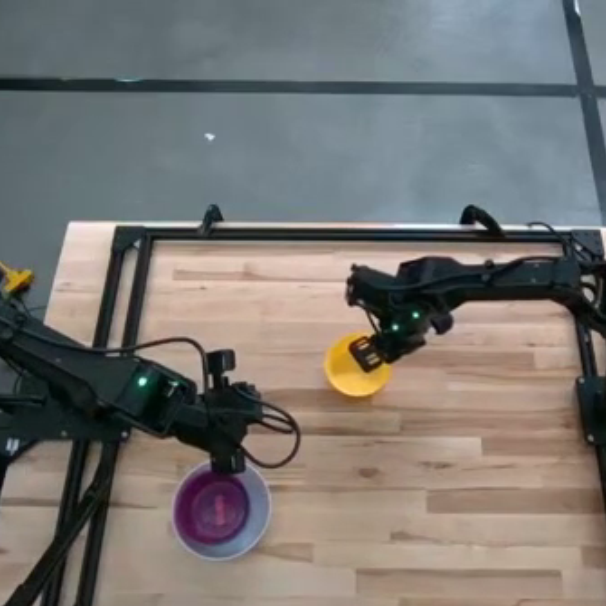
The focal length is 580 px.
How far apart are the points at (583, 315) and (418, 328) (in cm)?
26.0
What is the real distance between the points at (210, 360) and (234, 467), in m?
0.160
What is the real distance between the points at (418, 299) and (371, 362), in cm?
16.5
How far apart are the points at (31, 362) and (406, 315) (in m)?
0.545
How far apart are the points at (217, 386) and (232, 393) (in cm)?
6.2
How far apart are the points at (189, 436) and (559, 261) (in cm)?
51.0
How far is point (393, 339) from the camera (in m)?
0.944
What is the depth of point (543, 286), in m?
0.717
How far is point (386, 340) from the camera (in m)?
0.950
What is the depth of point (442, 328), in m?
0.986
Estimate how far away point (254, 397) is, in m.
0.791
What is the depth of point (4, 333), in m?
0.660
